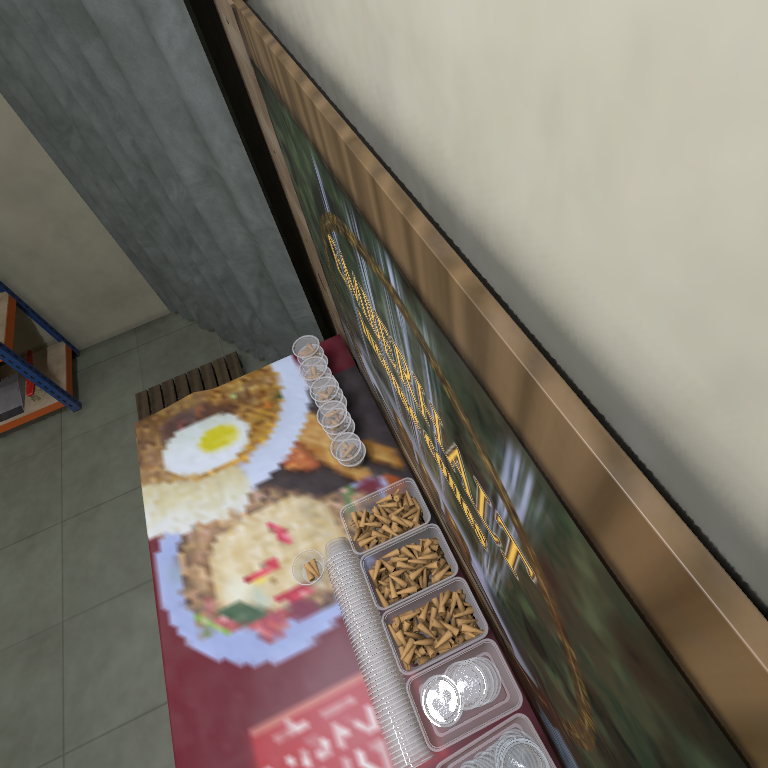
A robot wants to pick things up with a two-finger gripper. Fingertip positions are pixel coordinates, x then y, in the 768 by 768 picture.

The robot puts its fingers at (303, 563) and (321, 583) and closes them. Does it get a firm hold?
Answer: Yes

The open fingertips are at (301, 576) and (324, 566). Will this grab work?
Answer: Yes

